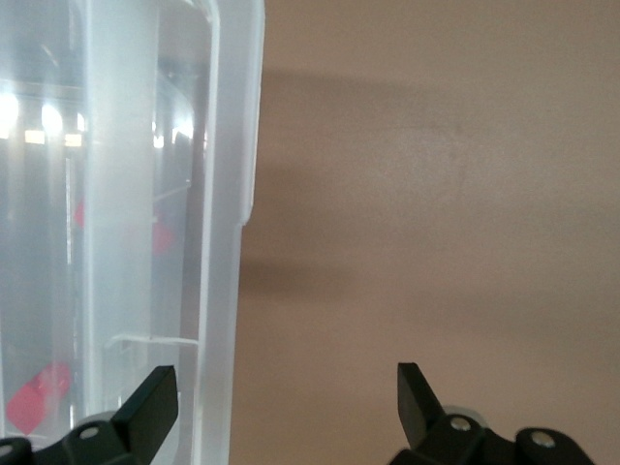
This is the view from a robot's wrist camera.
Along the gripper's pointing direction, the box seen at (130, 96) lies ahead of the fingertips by 5 inches.
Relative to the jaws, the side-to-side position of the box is 5 inches left.
